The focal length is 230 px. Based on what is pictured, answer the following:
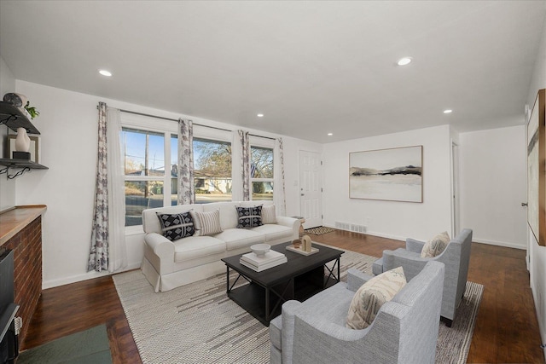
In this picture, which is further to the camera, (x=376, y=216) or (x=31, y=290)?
(x=376, y=216)

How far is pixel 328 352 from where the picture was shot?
1.01m

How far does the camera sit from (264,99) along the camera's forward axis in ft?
10.3

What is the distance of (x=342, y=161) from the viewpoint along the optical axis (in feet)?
19.9

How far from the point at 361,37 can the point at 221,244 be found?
2728mm

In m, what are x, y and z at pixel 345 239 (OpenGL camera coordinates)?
(1.57, -1.26, -4.95)

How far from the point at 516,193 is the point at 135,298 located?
653 cm

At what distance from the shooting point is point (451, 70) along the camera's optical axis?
2.29 meters

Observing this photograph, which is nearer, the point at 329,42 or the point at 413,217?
the point at 329,42

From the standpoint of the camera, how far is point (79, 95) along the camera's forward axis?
9.68 ft

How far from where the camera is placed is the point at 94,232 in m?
2.98

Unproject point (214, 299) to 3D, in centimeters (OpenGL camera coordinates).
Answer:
(-63, -126, -244)

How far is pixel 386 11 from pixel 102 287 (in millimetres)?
3917

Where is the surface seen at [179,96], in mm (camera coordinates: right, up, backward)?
(-1258, 1149, -3061)

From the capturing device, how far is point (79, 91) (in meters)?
2.91

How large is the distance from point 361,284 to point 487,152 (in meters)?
5.01

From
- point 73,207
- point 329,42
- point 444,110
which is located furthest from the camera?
point 444,110

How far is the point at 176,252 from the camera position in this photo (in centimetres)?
270

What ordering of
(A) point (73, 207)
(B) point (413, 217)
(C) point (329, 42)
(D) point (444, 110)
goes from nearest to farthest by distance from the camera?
(C) point (329, 42), (A) point (73, 207), (D) point (444, 110), (B) point (413, 217)

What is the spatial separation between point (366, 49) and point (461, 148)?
453 centimetres

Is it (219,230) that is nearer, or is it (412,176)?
(219,230)

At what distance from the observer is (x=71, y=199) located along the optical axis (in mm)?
2887

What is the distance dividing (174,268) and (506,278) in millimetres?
4250
